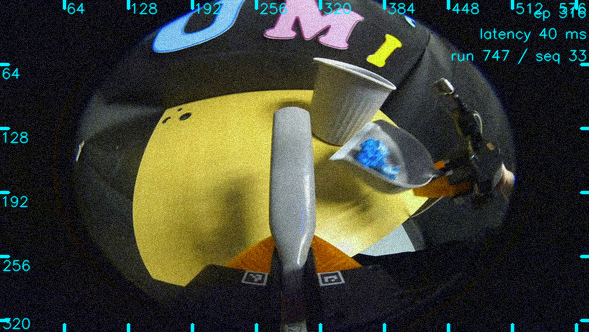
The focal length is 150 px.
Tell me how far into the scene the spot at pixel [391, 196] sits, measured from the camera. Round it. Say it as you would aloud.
thirty-two centimetres

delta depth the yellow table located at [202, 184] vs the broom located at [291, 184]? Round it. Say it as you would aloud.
seventeen centimetres

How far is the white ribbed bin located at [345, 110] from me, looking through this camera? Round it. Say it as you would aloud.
twenty-nine centimetres

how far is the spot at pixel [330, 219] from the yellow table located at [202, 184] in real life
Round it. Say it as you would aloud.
twenty-eight centimetres

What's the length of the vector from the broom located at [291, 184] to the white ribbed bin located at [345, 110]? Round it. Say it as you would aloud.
twenty-eight centimetres

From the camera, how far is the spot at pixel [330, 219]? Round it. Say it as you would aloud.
twenty-seven centimetres

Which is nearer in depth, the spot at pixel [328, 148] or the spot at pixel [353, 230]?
the spot at pixel [353, 230]

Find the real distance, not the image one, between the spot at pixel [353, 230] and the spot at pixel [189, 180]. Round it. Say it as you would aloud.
thirty-eight centimetres

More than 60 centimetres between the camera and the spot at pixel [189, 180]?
nope

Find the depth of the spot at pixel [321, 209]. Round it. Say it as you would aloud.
twenty-eight centimetres

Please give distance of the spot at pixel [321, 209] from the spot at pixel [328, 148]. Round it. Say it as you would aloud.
nineteen centimetres

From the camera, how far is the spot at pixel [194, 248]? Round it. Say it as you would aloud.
nineteen centimetres

